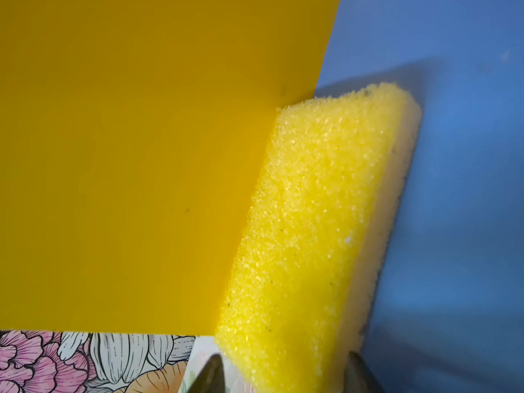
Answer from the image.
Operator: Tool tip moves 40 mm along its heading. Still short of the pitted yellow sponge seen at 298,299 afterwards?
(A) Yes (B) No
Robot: (B) No
